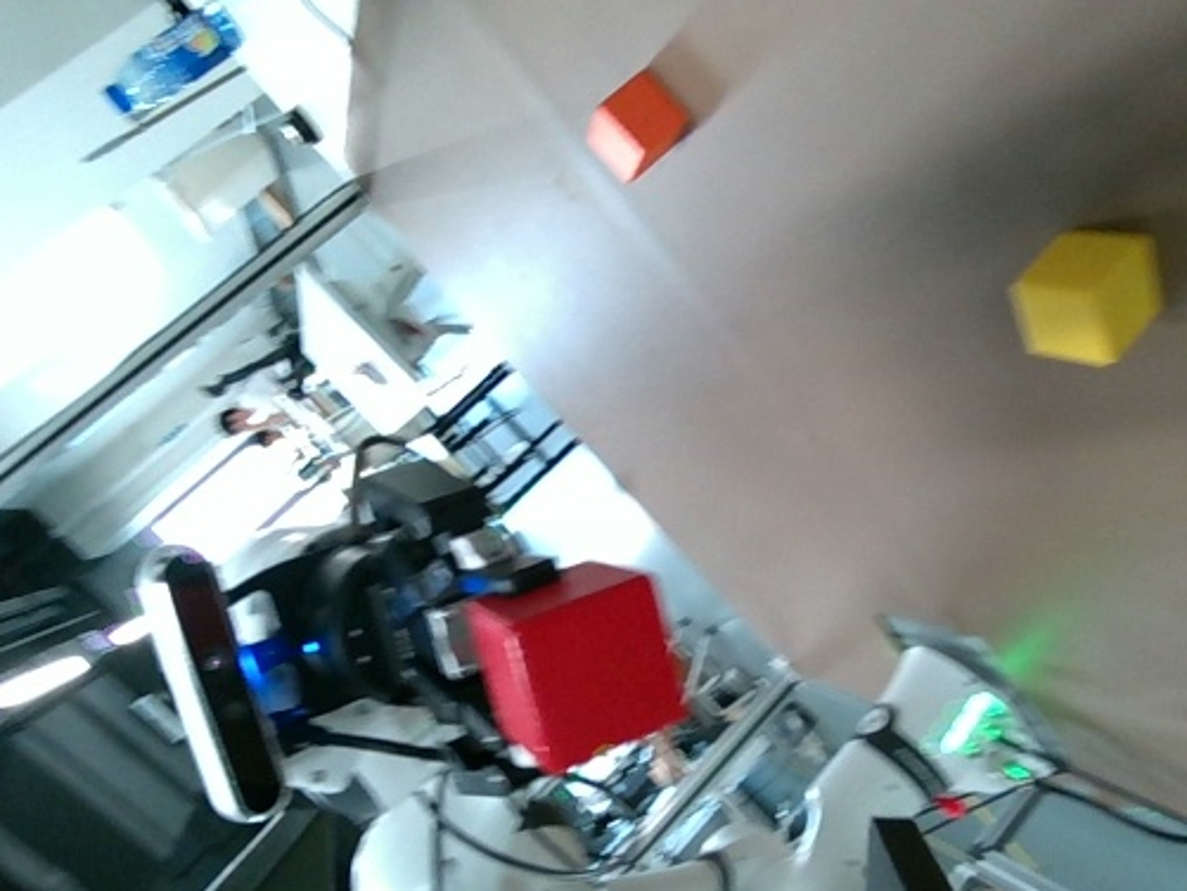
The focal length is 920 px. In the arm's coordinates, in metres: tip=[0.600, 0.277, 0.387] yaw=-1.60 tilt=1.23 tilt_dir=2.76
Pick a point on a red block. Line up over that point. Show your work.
Red block: pixel (581, 678)
Spot straight below the gripper: above the image
Error right in the image ≈ -0.053 m
Error up in the image ≈ -0.148 m
Image right, in the arm's axes = (cos(yaw), sin(yaw)) = (cos(-1.60), sin(-1.60)) = (-0.029, -1.000)
Image up, in the arm's axes = (-sin(yaw), cos(yaw)) = (1.000, -0.029)
Move = error right × image right + error up × image up = -0.053 × (-0.029, -1.000) + (-0.148) × (1.000, -0.029) = (-0.146, 0.057) m
Goal = tip + move = (0.600, 0.277) + (-0.146, 0.057) = (0.454, 0.334) m
Length of the move = √((-0.146)² + 0.057²) = 0.157 m
Lined up before moving (within 0.02 m)? 0.157 ≥ 0.02, so no
